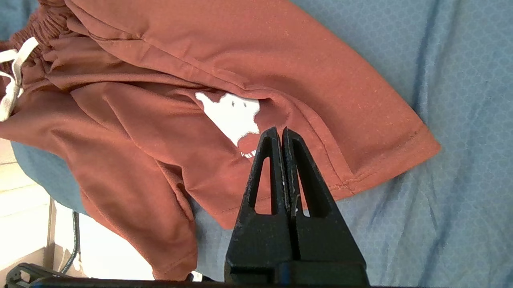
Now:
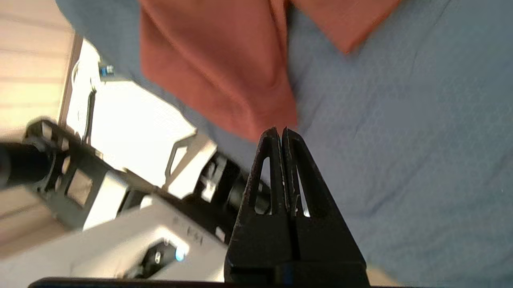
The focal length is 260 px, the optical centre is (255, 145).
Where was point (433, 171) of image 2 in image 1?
hidden
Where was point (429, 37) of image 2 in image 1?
hidden
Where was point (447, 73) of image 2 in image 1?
hidden
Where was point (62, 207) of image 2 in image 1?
out of view
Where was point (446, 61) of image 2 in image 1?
hidden
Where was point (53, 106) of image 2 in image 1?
[38, 232]
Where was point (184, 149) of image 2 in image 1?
hidden
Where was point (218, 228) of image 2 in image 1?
out of view
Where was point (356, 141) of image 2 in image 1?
hidden
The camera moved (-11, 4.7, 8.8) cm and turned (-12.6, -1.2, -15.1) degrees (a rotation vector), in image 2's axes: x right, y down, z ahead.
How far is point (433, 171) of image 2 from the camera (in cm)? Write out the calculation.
Match in image 1: hidden, so can't triangulate
Estimated depth ≈ 22.6 cm
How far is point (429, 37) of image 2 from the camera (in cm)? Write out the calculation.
Match in image 1: hidden, so can't triangulate
Estimated depth ≈ 20.8 cm
